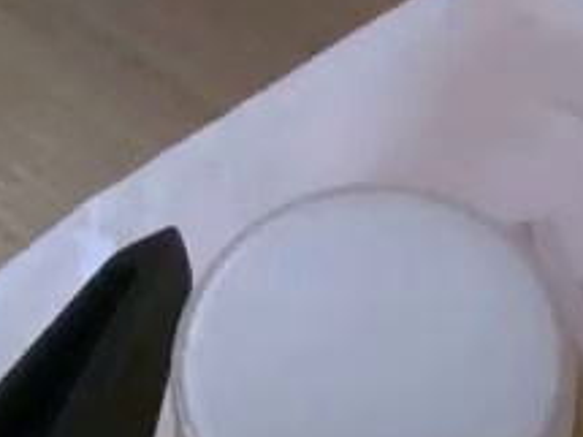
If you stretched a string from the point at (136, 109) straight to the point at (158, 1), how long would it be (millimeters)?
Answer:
Somewhere around 60 mm.
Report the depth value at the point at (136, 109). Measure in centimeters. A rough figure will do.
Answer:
Around 36 cm.
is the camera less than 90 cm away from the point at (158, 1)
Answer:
Yes.
